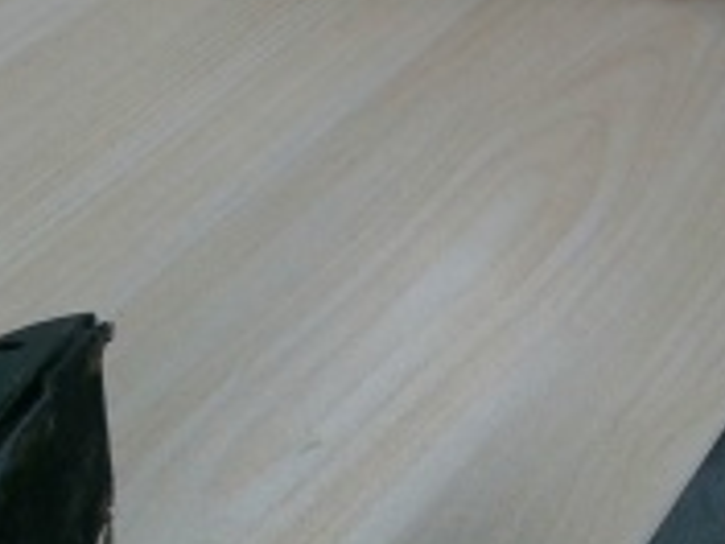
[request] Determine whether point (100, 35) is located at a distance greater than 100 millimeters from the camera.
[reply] yep
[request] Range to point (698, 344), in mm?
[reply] 181 millimeters
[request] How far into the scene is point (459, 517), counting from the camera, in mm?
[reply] 160 millimeters
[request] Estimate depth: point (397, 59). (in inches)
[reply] 9.1 inches
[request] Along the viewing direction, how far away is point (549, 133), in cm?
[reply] 21.5 centimeters
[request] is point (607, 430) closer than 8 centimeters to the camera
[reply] nope
